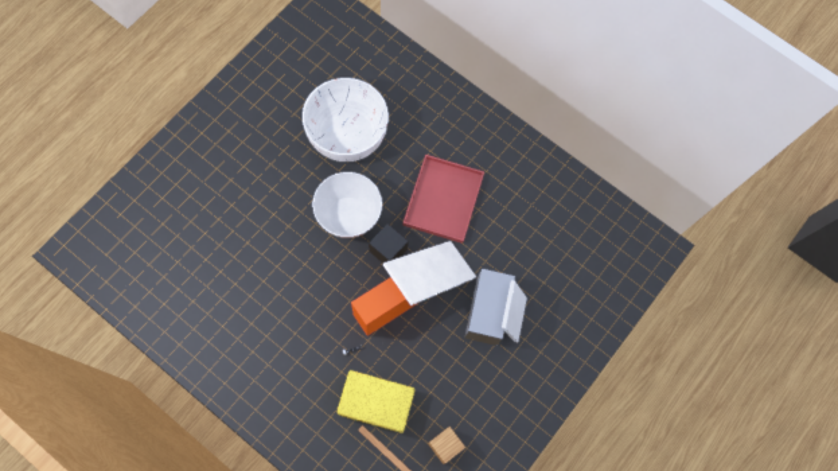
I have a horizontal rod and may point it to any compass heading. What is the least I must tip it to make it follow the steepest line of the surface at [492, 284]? 0°
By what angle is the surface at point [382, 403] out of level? 0°
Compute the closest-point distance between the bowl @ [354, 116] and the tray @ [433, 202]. 3 in
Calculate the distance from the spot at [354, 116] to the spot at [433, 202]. 8 in
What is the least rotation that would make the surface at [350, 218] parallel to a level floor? 0°
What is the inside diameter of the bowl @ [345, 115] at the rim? 5 in
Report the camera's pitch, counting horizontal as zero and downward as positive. 70°
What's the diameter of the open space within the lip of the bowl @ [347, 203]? 4 in
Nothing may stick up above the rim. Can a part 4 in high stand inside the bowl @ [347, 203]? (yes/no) no
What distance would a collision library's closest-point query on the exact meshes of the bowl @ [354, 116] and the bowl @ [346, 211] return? 1 in
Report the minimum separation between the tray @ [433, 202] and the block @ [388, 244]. 1 in
